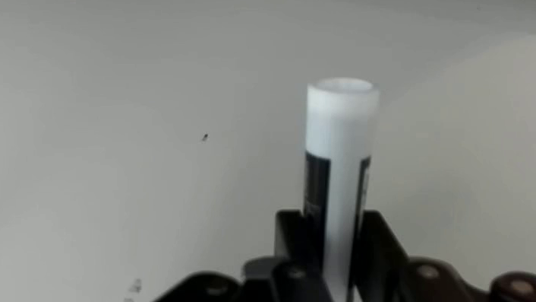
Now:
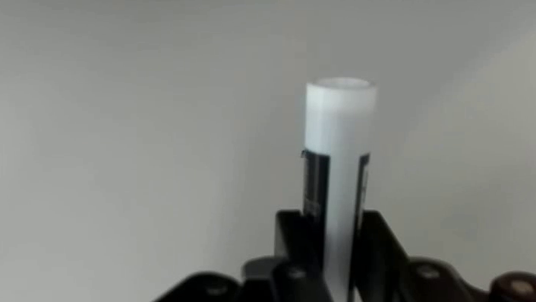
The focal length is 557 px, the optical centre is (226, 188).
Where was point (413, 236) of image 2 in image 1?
hidden
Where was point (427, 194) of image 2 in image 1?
hidden
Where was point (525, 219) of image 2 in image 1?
[404, 225]
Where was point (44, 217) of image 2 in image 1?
out of view
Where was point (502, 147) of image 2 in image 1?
[400, 155]
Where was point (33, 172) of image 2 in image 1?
out of view
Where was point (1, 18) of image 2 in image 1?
out of view
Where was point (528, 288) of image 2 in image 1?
on the gripper
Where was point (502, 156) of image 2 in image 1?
[398, 164]
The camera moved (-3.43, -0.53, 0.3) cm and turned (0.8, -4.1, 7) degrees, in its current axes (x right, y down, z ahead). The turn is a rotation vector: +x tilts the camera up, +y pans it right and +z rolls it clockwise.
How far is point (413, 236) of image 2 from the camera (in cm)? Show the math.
Same point in image 1: hidden, so can't triangulate
Depth by eye ≈ 26.3 cm
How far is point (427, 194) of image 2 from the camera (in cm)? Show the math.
Same point in image 1: hidden, so can't triangulate
Depth by eye ≈ 28.6 cm
